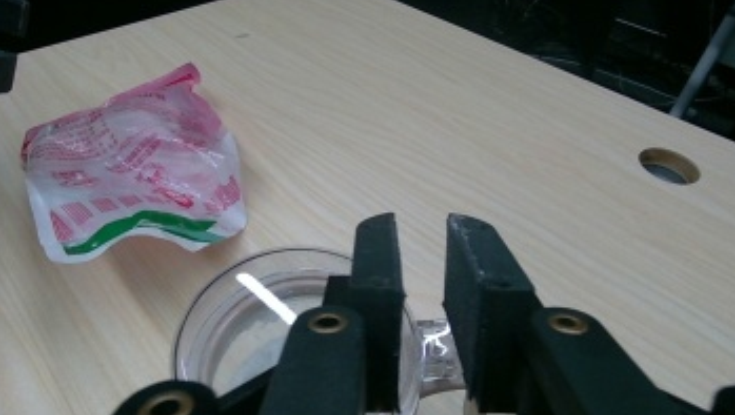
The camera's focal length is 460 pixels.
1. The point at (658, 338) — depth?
263 millimeters
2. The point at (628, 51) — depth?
1861 millimeters
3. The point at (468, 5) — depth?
1542 millimeters
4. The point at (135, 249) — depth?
304 millimeters
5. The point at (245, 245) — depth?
308 millimeters
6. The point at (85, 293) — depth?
279 millimeters
